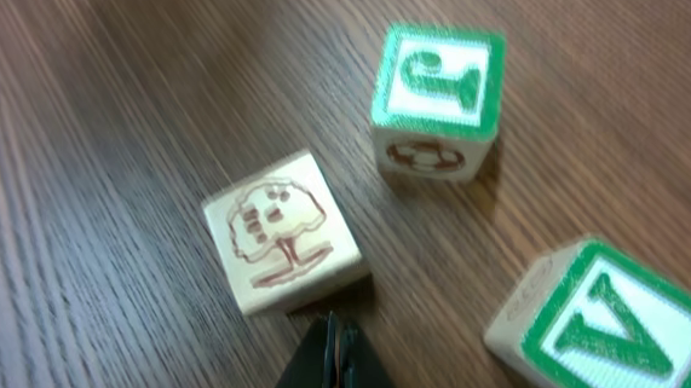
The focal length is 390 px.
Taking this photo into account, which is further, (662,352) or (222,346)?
(222,346)

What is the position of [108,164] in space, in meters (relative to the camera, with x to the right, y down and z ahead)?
(-0.084, -0.010, 0.137)

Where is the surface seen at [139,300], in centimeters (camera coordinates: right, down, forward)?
(-6.5, 3.4, 12.2)

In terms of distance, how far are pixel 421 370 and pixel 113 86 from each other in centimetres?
14.7

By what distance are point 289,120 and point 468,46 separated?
0.202 feet

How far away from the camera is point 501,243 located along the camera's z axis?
113mm

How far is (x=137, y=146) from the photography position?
0.138 meters

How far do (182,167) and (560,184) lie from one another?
0.394ft

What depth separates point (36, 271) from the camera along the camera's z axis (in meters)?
0.129

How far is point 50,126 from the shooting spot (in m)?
0.146

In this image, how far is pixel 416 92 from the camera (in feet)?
0.315

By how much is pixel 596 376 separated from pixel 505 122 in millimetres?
74

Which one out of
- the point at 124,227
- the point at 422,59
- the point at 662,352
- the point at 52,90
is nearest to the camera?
the point at 662,352

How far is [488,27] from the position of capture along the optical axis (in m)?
0.133

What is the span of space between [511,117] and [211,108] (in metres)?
0.100

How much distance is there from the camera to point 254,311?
0.087 m

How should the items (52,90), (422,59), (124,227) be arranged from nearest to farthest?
(422,59) < (124,227) < (52,90)

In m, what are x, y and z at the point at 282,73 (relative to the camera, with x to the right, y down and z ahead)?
(-0.022, -0.043, 0.138)

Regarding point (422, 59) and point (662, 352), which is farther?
point (422, 59)

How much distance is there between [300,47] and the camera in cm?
14.0

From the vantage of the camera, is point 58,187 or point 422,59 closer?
point 422,59

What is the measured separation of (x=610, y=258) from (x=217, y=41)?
0.140 meters

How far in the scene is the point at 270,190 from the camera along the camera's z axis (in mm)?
94
